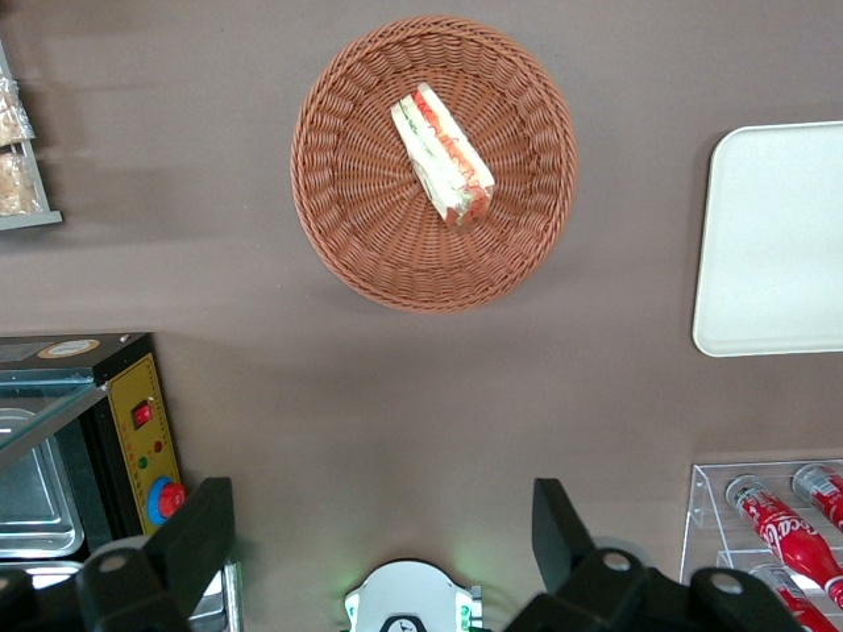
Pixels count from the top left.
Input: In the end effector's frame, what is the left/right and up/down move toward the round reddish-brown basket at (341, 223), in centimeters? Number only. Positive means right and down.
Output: -8, -9
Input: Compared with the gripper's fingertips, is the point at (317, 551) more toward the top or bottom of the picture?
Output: bottom
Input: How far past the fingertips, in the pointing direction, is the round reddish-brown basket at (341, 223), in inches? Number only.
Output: 17
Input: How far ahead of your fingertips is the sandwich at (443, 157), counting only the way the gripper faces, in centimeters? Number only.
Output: 33
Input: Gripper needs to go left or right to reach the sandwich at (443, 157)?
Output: right
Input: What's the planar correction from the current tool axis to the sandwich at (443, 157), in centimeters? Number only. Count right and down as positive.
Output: 3, -15
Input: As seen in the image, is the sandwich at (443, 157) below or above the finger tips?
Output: above
